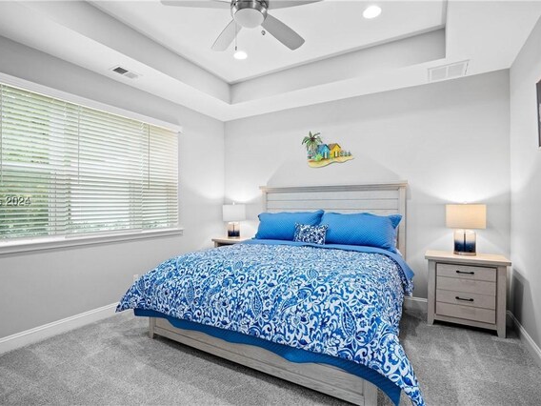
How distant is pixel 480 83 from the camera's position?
3.22 m

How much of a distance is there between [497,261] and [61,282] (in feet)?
12.9

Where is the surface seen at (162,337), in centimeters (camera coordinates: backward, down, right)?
(-256, 116, -93)

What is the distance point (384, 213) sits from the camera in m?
3.67

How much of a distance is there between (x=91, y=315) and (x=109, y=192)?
1.26 metres

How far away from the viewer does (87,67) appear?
2.91 metres

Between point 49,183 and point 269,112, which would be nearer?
point 49,183

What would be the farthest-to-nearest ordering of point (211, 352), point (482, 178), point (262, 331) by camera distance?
point (482, 178) → point (211, 352) → point (262, 331)

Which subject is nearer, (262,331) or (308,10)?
(262,331)

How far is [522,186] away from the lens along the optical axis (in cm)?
271

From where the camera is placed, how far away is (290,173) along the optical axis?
4348mm

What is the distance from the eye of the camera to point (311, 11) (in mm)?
2579

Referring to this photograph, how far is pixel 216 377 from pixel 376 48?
334cm

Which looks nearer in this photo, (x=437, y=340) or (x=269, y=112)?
(x=437, y=340)

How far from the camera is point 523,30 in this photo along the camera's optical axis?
94.7 inches

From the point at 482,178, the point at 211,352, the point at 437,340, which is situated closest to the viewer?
the point at 211,352

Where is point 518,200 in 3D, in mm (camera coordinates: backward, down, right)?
(-2823, -22, 2266)

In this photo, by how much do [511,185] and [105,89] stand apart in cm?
427

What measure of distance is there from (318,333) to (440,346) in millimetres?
1434

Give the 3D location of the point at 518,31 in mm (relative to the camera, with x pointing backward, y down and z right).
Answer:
(-2433, -1349, 1953)

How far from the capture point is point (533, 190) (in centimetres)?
242

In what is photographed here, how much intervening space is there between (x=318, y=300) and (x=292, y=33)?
1868 millimetres

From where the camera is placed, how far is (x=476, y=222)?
292cm
